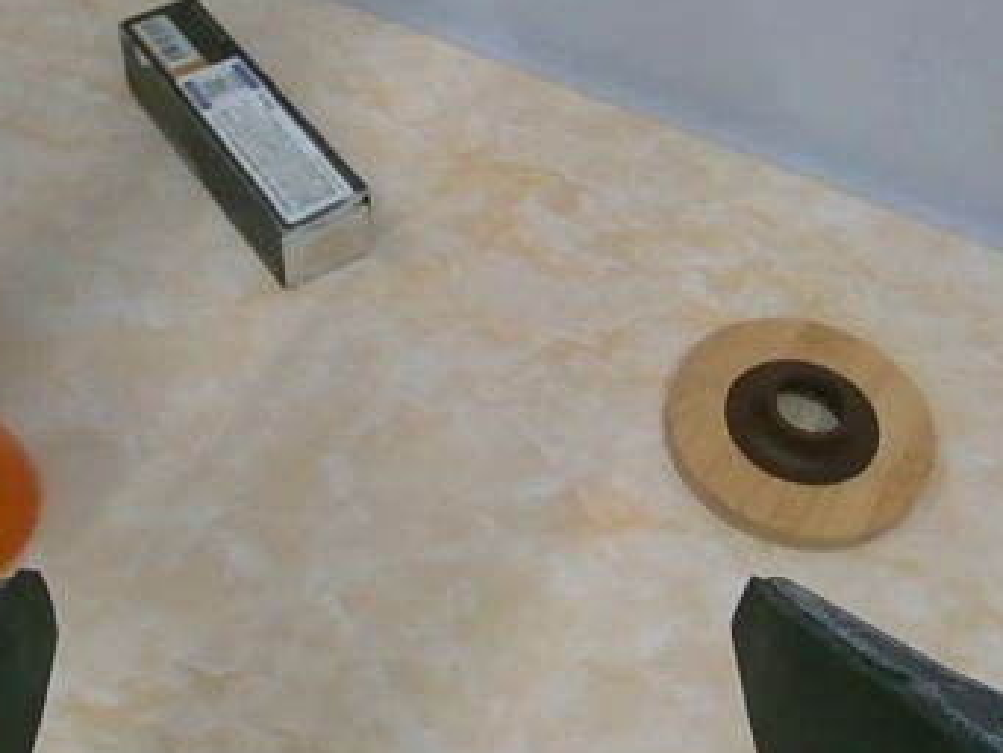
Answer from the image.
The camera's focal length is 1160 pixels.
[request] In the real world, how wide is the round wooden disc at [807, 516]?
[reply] about 11.8 centimetres
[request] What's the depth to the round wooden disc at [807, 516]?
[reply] about 49.1 centimetres
